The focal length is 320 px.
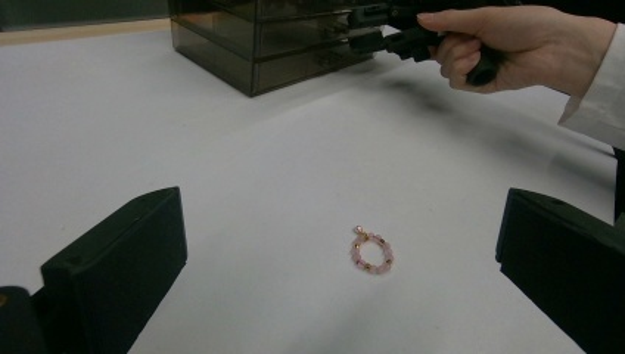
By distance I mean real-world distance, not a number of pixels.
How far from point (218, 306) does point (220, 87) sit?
225 millimetres

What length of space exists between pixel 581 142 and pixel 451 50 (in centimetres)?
20.7

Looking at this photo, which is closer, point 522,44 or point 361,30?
point 522,44

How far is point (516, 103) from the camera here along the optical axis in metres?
0.428

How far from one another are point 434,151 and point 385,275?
0.519ft

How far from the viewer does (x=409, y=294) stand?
18.2 centimetres

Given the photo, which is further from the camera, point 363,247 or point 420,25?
point 420,25

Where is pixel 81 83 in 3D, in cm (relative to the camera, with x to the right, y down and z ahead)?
(-20.3, -8.3, 27.9)

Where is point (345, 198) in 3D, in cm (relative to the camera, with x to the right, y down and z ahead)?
(2.4, 1.5, 23.2)

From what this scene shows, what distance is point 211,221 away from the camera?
19.5cm

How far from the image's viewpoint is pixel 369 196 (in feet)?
0.779

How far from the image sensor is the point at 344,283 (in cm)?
17.9

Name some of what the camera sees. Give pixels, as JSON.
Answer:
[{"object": "pink bracelet", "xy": [372, 251]}]

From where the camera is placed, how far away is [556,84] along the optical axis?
0.948 ft

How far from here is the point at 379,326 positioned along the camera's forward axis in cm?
16.4

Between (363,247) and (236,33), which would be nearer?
(363,247)

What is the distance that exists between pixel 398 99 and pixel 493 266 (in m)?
0.222

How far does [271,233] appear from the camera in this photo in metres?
0.196
